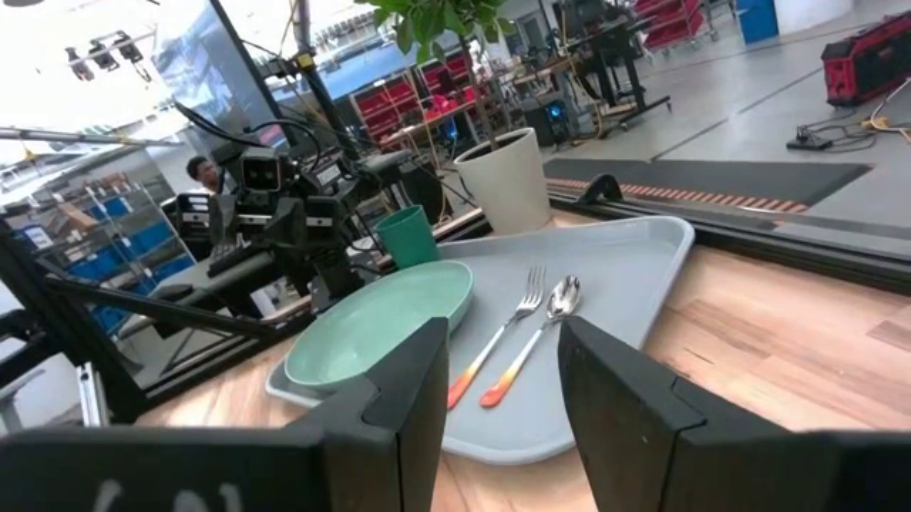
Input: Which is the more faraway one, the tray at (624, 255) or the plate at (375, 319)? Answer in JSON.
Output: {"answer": "plate"}
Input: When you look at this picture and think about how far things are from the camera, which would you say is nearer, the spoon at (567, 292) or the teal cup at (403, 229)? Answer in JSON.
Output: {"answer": "spoon"}
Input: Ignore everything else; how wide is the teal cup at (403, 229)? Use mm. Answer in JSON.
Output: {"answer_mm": 71}
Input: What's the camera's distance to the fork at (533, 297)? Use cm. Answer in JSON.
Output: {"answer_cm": 51.7}
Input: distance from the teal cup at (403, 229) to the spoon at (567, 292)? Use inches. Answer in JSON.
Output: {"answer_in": 11.5}
